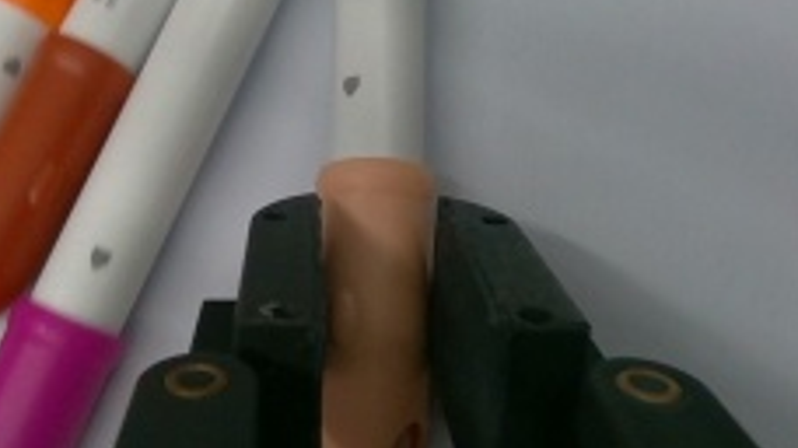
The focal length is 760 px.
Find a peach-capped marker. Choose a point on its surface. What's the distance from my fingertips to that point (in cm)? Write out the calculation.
Where the fingertips would meet: pixel (361, 247), depth ≈ 11.2 cm
Peach-capped marker: pixel (376, 187), depth ≈ 9.1 cm
Forward = object depth − fingertip depth = 9.1 − 11.2 = -2.1 cm
Right of the fingertips ≈ 0.0 cm
Down from the fingertips ≈ -0.8 cm
Straight-line distance = √(forward² + right² + down²) = √((-2.1)² + 0.0² + (-0.8)²) = 2.2 cm
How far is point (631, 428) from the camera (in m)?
0.061
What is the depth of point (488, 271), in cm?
7.9
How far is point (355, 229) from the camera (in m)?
0.091
